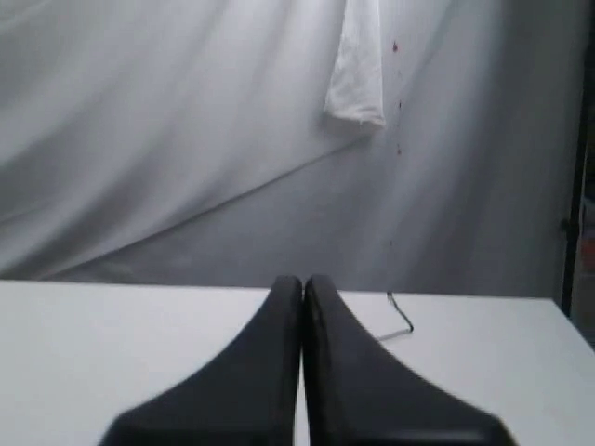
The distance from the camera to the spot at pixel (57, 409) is 481 millimetres.
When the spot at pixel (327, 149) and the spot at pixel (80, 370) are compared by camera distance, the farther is the spot at pixel (327, 149).
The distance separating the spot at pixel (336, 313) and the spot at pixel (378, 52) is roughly 1122 millimetres.
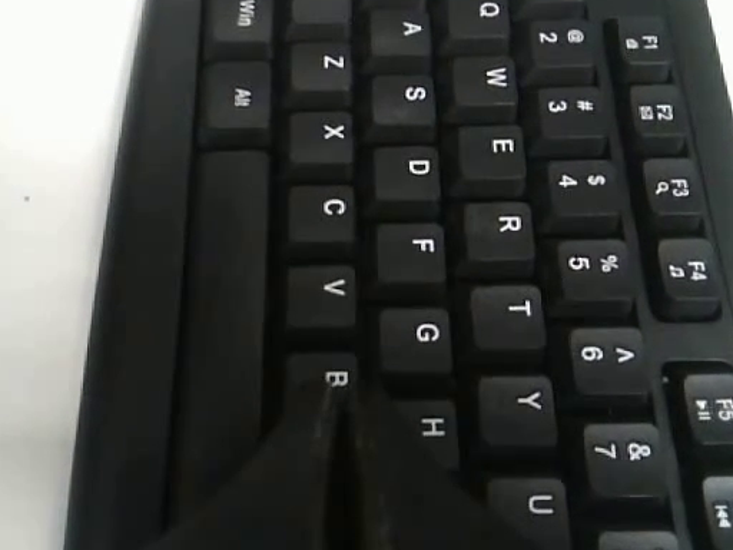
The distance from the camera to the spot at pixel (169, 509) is 133 millimetres.
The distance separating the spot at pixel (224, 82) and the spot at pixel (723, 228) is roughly 116 millimetres.
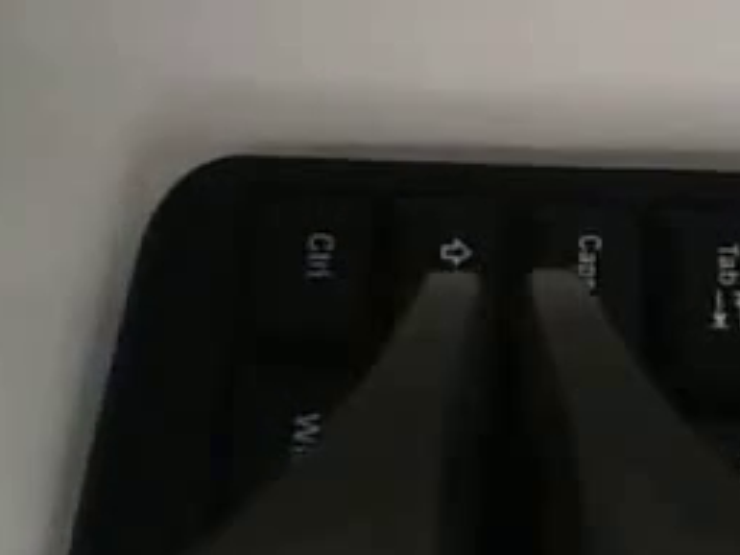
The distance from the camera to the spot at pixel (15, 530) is 208 millimetres.
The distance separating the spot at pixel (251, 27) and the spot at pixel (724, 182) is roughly 80 millimetres.
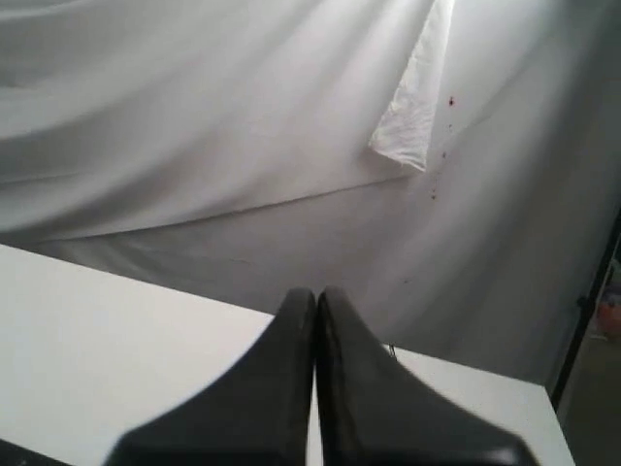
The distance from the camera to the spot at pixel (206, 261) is 1412 millimetres.
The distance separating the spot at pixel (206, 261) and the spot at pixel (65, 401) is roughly 862 millimetres.
